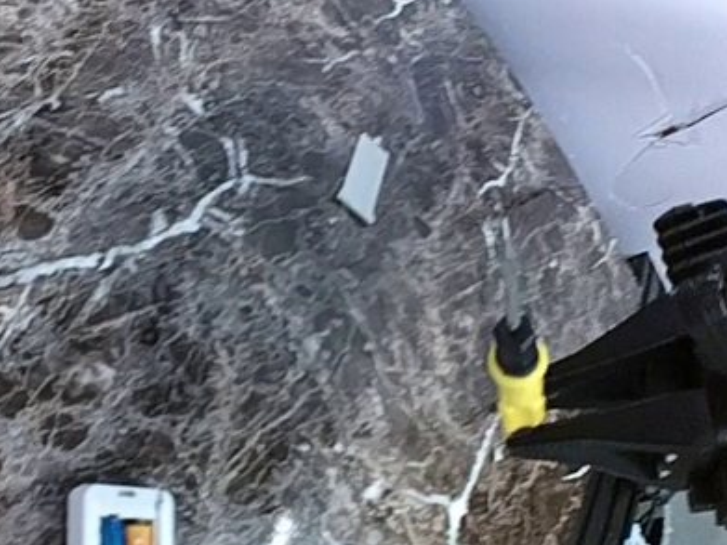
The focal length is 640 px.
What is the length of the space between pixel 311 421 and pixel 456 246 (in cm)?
18.4

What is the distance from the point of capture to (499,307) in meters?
0.446

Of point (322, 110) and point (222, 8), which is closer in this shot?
point (222, 8)

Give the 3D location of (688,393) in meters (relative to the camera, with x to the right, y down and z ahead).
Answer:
(0.111, 0.040, 0.196)

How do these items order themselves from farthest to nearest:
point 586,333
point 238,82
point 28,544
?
1. point 586,333
2. point 238,82
3. point 28,544

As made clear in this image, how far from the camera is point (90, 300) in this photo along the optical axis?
24.1 centimetres

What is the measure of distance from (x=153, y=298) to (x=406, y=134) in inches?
9.40

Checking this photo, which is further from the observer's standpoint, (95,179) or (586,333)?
(586,333)

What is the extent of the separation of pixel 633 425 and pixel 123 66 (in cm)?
27.5

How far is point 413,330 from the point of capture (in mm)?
374

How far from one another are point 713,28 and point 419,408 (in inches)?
20.07

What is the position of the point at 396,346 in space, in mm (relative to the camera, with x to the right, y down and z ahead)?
(19, 42, 359)

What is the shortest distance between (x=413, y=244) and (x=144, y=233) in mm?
184

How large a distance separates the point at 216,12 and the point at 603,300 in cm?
43.4

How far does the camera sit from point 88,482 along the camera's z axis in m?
0.214

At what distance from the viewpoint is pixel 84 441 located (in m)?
0.219

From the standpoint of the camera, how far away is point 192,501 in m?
0.242

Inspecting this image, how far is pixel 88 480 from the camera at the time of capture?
0.704 ft

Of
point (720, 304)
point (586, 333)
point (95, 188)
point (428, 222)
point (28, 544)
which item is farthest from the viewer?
point (586, 333)

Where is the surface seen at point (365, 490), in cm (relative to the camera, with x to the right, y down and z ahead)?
(0.2, 10.9, 30.7)

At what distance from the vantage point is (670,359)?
212 mm

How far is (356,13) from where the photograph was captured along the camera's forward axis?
1.477 ft

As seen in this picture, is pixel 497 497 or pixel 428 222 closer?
pixel 497 497
